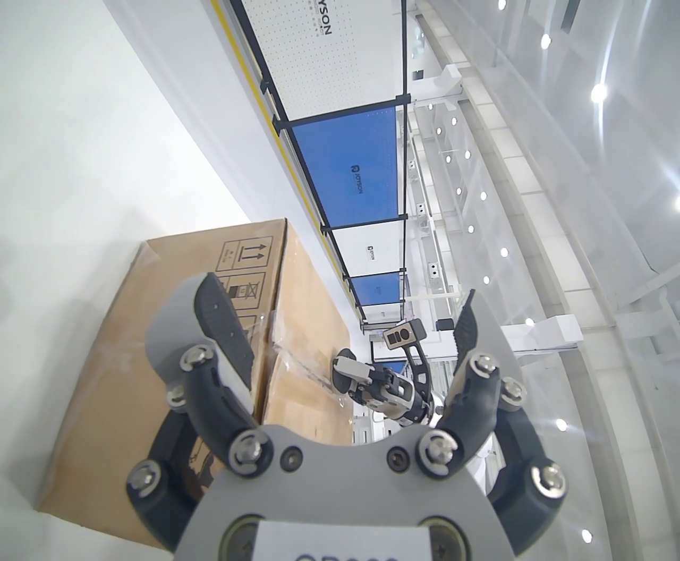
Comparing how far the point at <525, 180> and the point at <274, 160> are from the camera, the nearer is the point at <274, 160>.
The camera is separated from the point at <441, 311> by 7.39 m.
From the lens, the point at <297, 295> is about 0.24 m away.
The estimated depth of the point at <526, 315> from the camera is 6.79 m.
